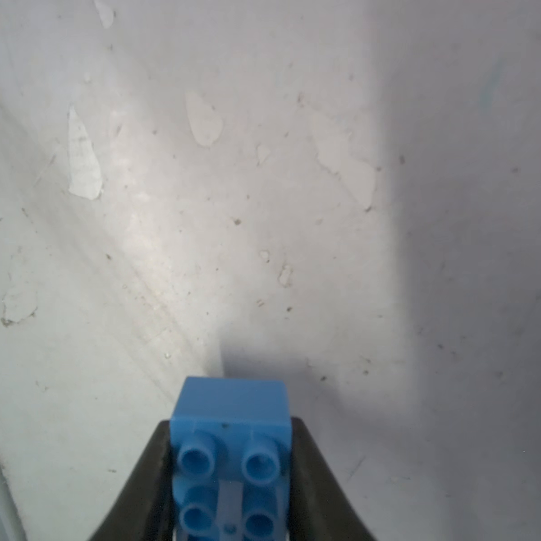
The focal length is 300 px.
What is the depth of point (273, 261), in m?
0.107
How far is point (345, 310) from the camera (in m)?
0.107
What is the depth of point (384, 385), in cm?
11.0
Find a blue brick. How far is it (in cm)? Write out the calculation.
Position in the image: (231, 429)
Edges: (175, 459), (289, 459)
Apparent size = 289 - 175 = 114 px
Physical size ≈ 2.9 cm
Distance = focal length * physical size / apparent size = 300 * 2.9 / 114 = 7.6 cm
